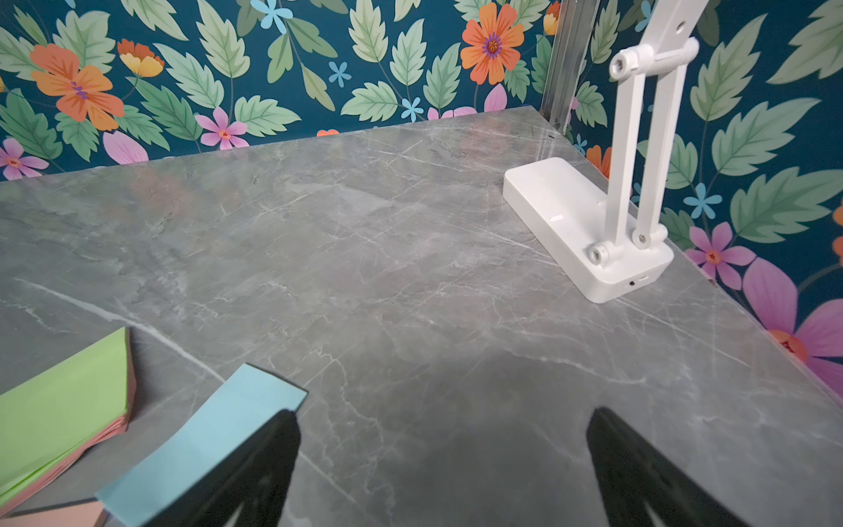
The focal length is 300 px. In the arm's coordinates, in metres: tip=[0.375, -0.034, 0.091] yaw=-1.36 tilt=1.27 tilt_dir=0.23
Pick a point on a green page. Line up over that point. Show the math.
Green page: pixel (83, 410)
Spot straight below the gripper: (444, 484)
Gap right in the image ≈ -0.218 m
Gap up in the image ≈ 0.033 m
Image right, in the arm's axes = (cos(yaw), sin(yaw)) = (cos(-1.36), sin(-1.36)) = (0.209, -0.978)
Image up, in the arm's axes = (-sin(yaw), cos(yaw)) = (0.978, 0.209)
Move = gap right · image right + gap up · image up = -0.218 · (0.209, -0.978) + 0.033 · (0.978, 0.209) = (-0.013, 0.220) m
Target = tip + move = (0.375, -0.034) + (-0.013, 0.220) = (0.362, 0.186) m
Length of the move = √((-0.013)² + 0.220²) = 0.220 m
Already lined up (within 0.02 m)? 0.220 ≥ 0.02, so no
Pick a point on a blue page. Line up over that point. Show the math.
Blue page: pixel (253, 396)
Spot straight below the gripper: (444, 484)
Gap right in the image ≈ -0.115 m
Gap up in the image ≈ 0.040 m
Image right, in the arm's axes = (cos(yaw), sin(yaw)) = (cos(-1.36), sin(-1.36)) = (0.209, -0.978)
Image up, in the arm's axes = (-sin(yaw), cos(yaw)) = (0.978, 0.209)
Move = gap right · image right + gap up · image up = -0.115 · (0.209, -0.978) + 0.040 · (0.978, 0.209) = (0.015, 0.121) m
Target = tip + move = (0.375, -0.034) + (0.015, 0.121) = (0.390, 0.087) m
Length of the move = √(0.015² + 0.121²) = 0.122 m
Already lined up (within 0.02 m)? 0.122 ≥ 0.02, so no
